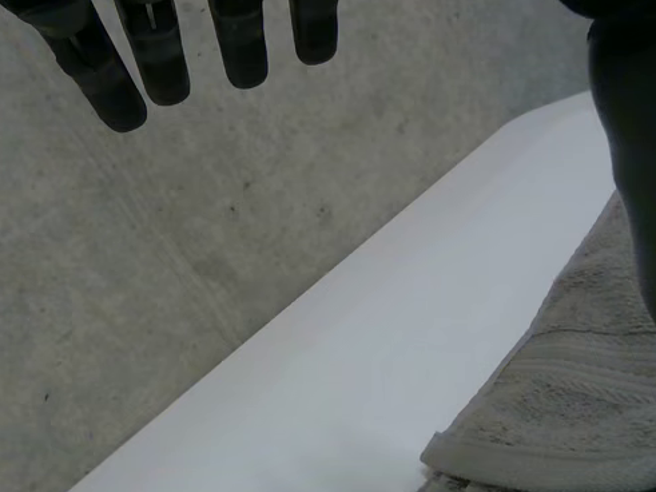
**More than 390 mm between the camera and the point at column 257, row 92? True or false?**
true

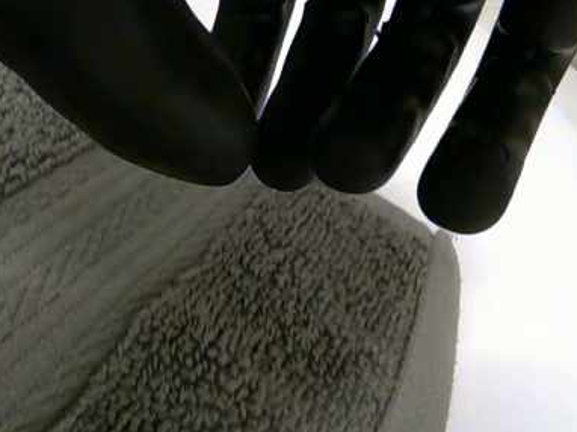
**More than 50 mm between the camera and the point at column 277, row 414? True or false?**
true

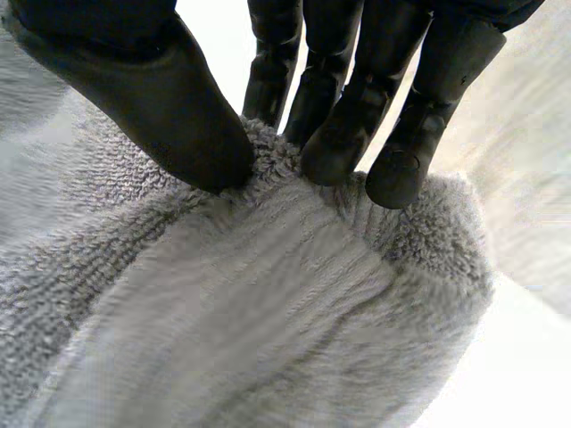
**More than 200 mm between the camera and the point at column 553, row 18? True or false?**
true

